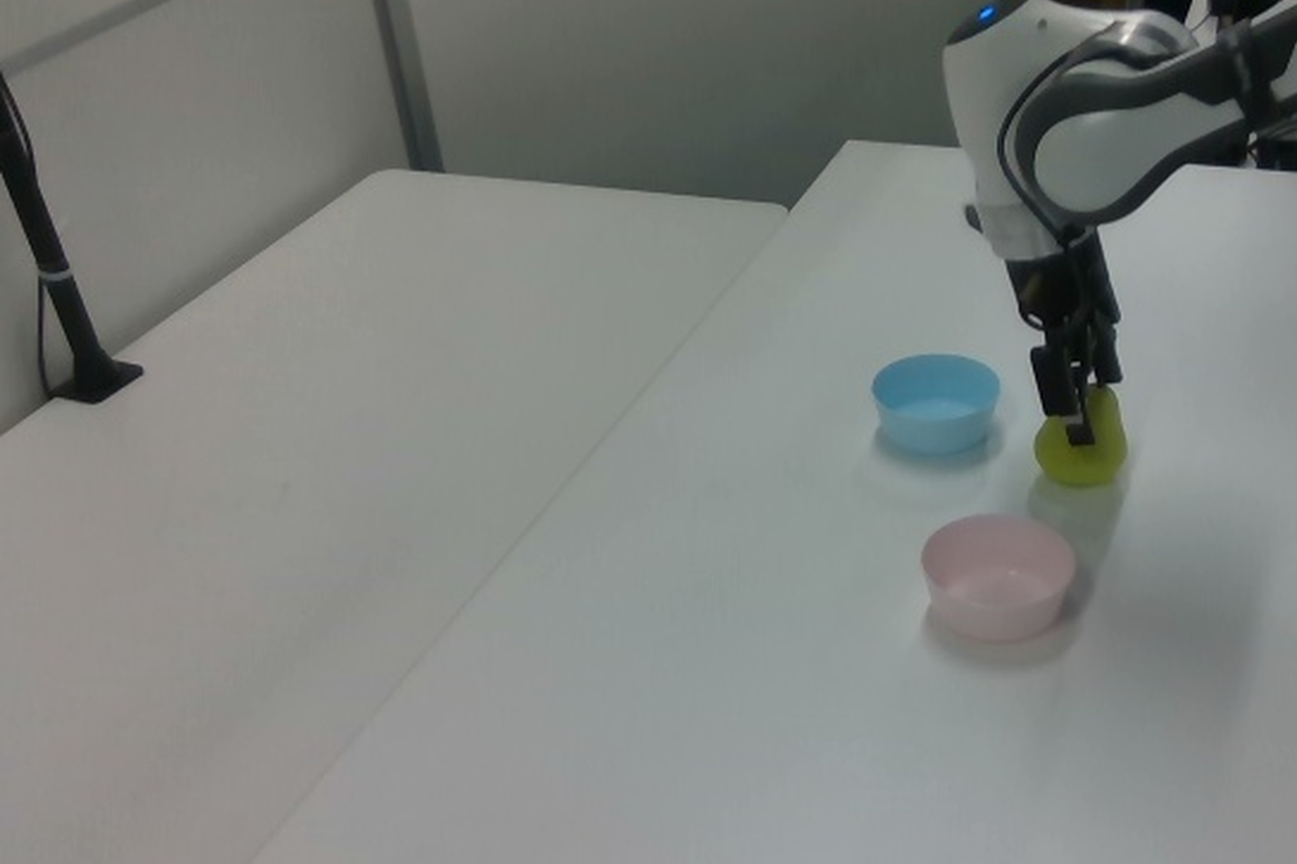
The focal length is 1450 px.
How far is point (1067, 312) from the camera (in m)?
1.135
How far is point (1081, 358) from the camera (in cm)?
115.8
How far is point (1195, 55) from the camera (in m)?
0.906
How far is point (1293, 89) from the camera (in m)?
0.889
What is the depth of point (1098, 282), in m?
1.131
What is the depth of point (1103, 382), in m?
1.256
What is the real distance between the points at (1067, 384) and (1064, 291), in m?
0.072
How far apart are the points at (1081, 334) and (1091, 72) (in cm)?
25.1
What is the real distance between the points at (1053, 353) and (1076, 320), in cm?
5.0
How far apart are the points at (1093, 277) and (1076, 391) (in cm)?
9.1
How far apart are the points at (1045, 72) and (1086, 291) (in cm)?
17.6
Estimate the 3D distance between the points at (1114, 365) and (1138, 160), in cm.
32.2
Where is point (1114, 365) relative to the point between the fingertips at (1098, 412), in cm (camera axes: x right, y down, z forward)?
1.8, -4.2, 1.6
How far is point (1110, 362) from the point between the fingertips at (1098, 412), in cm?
4.9
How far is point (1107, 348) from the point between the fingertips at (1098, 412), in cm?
5.7
